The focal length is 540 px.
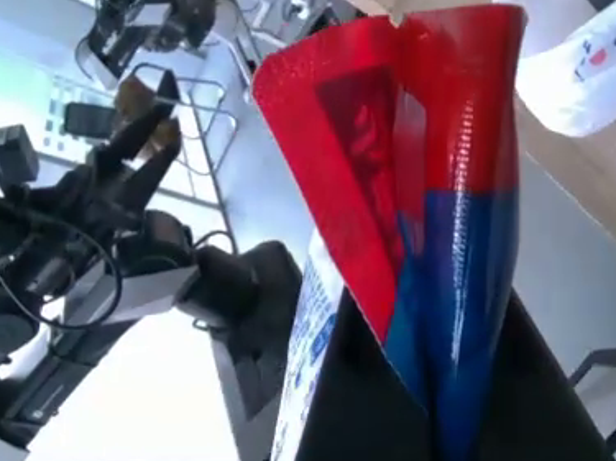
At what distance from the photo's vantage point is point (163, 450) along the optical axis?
1736mm

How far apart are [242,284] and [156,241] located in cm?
11.5

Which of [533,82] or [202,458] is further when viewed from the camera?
[202,458]

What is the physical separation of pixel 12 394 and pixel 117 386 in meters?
1.37

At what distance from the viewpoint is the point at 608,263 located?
118.4 cm

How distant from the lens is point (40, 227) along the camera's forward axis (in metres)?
0.51

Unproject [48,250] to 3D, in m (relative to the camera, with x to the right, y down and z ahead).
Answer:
(-0.232, 0.018, 0.513)

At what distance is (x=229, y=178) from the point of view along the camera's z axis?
332.0 cm

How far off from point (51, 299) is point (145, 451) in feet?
4.42

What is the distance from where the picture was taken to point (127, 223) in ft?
1.77

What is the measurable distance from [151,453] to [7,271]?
1384 mm

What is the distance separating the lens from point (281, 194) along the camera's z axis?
2.67 meters

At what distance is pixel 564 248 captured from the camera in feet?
4.27

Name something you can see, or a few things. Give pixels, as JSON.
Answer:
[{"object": "packet", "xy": [418, 227]}]

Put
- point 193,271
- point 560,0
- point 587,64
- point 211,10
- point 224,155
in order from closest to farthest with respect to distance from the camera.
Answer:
point 587,64
point 560,0
point 193,271
point 211,10
point 224,155

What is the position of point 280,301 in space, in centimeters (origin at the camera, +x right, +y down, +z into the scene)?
(-3.0, 8.2, 63.1)

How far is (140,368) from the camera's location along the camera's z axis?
1.96 metres

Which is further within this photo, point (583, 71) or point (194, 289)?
point (194, 289)
